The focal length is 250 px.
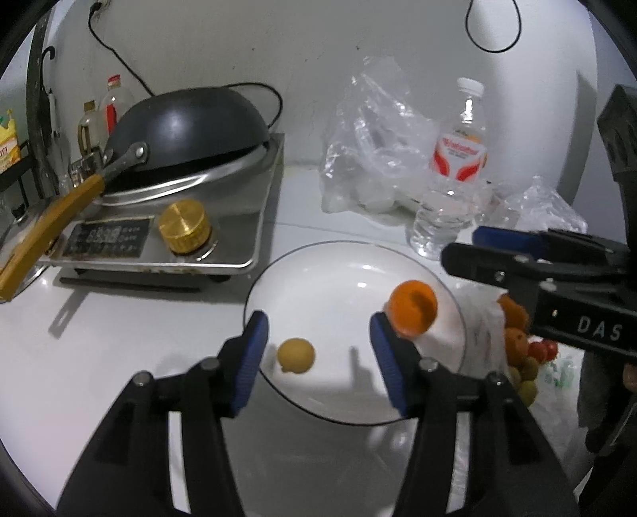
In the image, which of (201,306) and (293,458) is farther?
(201,306)

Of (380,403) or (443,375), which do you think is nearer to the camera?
(443,375)

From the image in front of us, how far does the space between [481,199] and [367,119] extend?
22.8cm

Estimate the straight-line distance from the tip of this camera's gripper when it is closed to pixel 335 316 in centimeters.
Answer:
7.9

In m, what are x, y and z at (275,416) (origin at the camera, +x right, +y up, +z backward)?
(-0.028, -0.109, -0.139)

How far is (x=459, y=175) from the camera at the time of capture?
21.7cm

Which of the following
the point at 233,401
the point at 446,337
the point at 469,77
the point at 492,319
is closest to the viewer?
the point at 233,401

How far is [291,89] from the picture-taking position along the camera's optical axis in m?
0.442

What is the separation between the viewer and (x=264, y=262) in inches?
10.47

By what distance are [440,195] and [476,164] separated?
0.057 meters

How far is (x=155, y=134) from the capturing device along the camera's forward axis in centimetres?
22.6

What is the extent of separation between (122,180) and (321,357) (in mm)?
298

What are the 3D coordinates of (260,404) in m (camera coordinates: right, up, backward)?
(-0.039, -0.103, -0.145)

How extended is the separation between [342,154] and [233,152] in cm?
14.7

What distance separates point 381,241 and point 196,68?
0.553 metres

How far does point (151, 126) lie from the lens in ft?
0.735

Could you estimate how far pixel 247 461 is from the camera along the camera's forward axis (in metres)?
0.110

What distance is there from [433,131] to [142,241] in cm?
31.4

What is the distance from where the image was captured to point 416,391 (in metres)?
0.067

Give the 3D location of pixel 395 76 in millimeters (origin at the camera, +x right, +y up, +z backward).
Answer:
(127, 289, -296)

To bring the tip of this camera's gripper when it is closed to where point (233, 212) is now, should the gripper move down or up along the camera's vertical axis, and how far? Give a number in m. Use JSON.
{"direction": "up", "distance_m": 0.073}

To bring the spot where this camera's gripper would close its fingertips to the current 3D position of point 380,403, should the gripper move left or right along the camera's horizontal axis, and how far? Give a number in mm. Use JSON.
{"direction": "right", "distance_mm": 43}

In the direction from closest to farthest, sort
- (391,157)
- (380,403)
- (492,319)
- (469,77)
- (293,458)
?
(293,458) → (380,403) → (492,319) → (391,157) → (469,77)

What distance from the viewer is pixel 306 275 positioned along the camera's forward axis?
0.228 meters

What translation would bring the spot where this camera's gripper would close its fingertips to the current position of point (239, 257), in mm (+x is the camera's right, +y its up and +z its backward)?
(-55, 34, -39)

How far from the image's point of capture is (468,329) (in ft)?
0.651

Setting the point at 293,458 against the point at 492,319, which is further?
the point at 492,319
